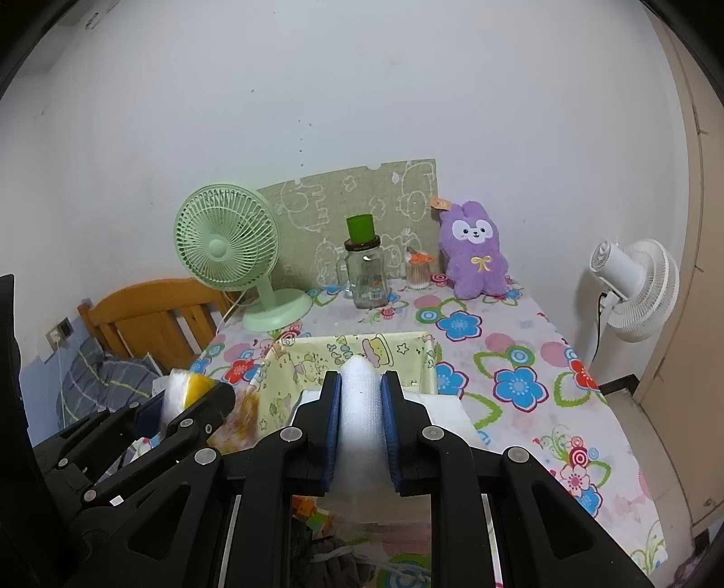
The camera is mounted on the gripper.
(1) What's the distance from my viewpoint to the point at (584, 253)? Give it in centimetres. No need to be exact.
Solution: 61 centimetres
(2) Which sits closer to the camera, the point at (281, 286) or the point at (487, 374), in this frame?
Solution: the point at (487, 374)
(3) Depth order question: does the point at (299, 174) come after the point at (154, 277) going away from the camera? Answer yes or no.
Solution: no
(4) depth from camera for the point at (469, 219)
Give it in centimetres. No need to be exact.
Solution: 55 centimetres
